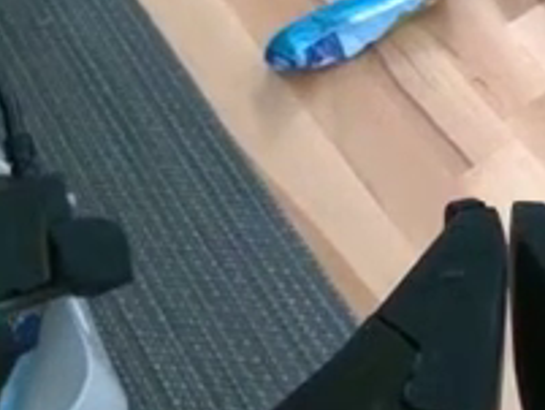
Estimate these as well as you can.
Q1. How much farther from the camera is point (115,373) than point (483,248)? Reply in plain English.
A1. 36.6 cm.

Q2. So how far away from us is point (386,1) in this picture? Reply in plain English.
A2. Estimated at 51.6 cm.

Q3. Compute the depth of point (462,118) in camera coordinates. Reply in plain English.
A3. 50.1 cm.

Q4. What is the true 3D distance from point (483,248) to point (210,229)? Reply in plain English.
A4. 41.0 cm

Q5. Depth of point (172,381) from the viewer? Reply in plain English.
A5. Roughly 46.1 cm.

